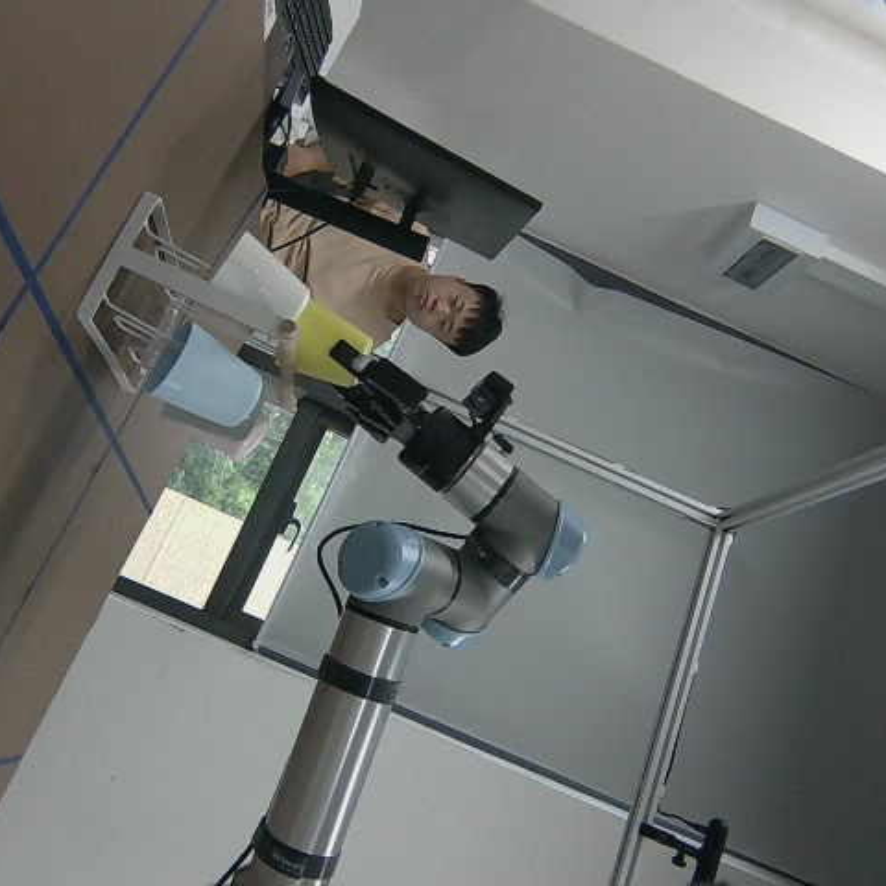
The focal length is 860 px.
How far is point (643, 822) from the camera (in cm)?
133.7
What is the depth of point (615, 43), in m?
2.224
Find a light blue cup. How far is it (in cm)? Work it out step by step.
Position in the image: (198, 377)
Opposite edges: (164, 354), (253, 410)
Span in pixels = √((253 − 164)² + (410 − 354)²) = 105 px
Real span ≈ 9.1 cm
Depth = focal length × real span ÷ span in pixels = 860 × 9.1 ÷ 105 = 74.5 cm
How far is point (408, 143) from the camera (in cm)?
103.8
